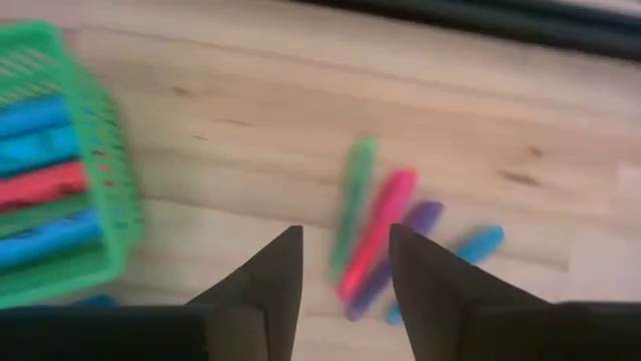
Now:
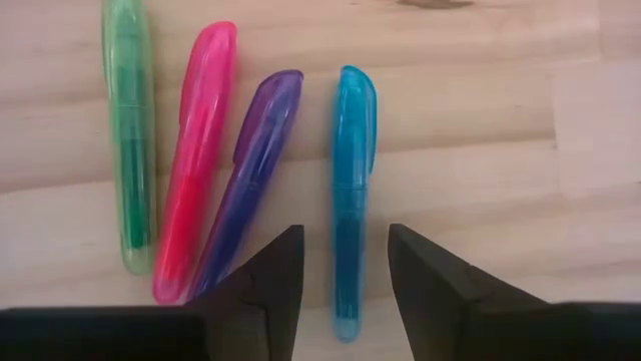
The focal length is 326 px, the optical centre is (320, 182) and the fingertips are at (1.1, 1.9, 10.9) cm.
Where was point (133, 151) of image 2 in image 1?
[349, 220]
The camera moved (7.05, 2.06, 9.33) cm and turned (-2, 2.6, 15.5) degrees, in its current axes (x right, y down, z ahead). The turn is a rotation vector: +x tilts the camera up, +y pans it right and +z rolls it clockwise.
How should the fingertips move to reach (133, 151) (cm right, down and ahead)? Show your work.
Same point in image 1: (349, 220)
Lens distortion: small
Corrected for the turn = (349, 220) rotated by (2, -2.6, -15.5) degrees = (342, 201)
Parallax in x = 342 − 133 = 209 px
Pixels from centre = 342 − 320 = 22 px
Depth = (focal length × move right − pixels from centre × move ahead) ÷ parallax = (326 × 7.05 − 22 × 9.33) ÷ 209 = (2298.3 − 205.26) ÷ 209 = 2093.04 ÷ 209 = 10.0 cm
Right of the camera = (x − centre x) × depth ÷ focal length = (133 − 320) × 10.0 ÷ 326 = -5.7 cm
Down from the camera = (y − centre y) × depth ÷ focal length = (151 − 182) × 10.0 ÷ 326 = -1.0 cm
Offset = (right, down, depth) − fingertips = (-5.7, -1.0, 10.0) − (1.1, 1.9, 10.9) = (-6.8, -2.9, -0.9) cm
Between the fingers? no
